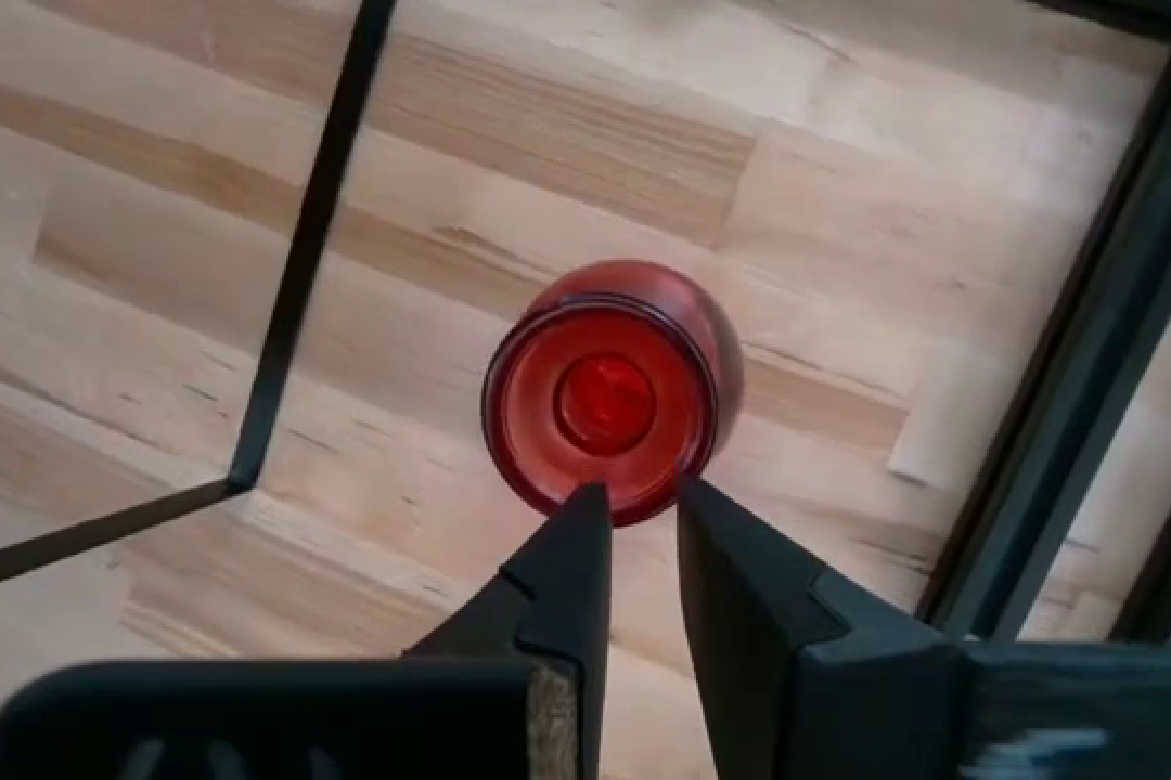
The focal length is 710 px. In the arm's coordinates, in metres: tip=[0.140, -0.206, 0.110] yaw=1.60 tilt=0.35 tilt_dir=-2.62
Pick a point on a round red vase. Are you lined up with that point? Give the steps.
Round red vase: pixel (612, 393)
Spot straight below the gripper: (648, 489)
Offset right in the picture ≈ -0.008 m
Offset up in the picture ≈ 0.017 m
Picture right, in the arm's axes = (cos(yaw), sin(yaw)) = (cos(1.60), sin(1.60)) = (-0.029, 1.000)
Picture up, in the arm's axes = (-sin(yaw), cos(yaw)) = (-1.000, -0.029)
Move = offset right · picture right + offset up · picture up = -0.008 · (-0.029, 1.000) + 0.017 · (-1.000, -0.029) = (-0.017, -0.008) m
Target = tip + move = (0.140, -0.206) + (-0.017, -0.008) = (0.123, -0.214) m
Distance to move = √((-0.017)² + (-0.008)²) = 0.019 m
Lined up (within 0.02 m)? 0.019 < 0.02, so yes
